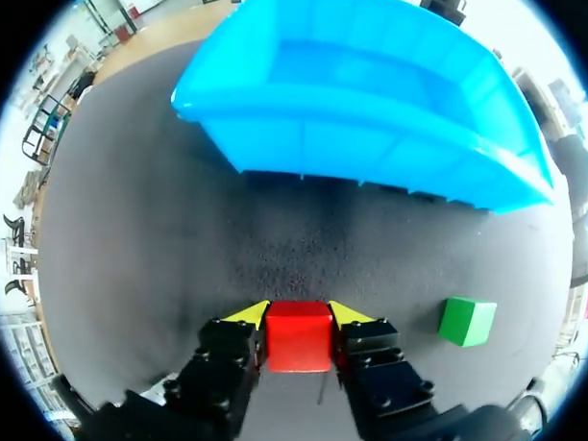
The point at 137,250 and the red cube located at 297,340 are 11.7 cm apart.
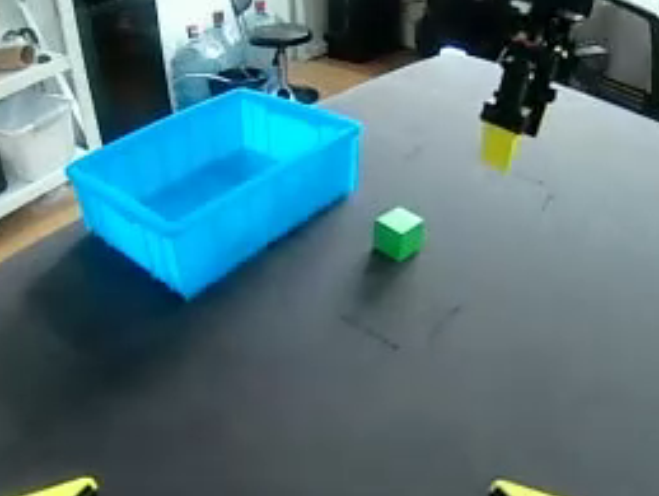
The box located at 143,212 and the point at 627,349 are 37.8 cm apart.
